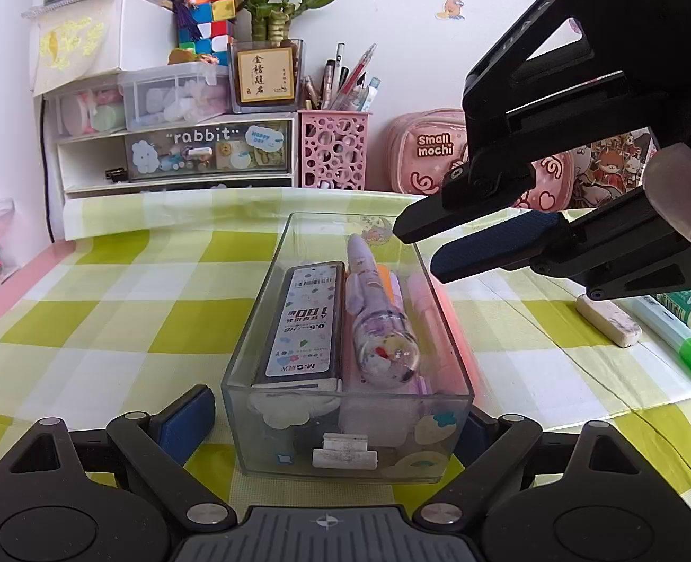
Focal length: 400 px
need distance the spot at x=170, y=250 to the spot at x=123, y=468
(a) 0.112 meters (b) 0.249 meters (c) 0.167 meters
b
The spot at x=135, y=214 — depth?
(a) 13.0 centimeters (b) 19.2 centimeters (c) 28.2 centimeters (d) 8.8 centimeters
c
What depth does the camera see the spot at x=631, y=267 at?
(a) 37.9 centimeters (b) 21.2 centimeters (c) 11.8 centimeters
c
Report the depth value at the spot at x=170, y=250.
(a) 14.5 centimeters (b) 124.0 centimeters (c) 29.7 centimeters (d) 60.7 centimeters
c
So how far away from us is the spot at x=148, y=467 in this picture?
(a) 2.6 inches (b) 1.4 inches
a
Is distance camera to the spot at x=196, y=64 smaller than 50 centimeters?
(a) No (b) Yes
b
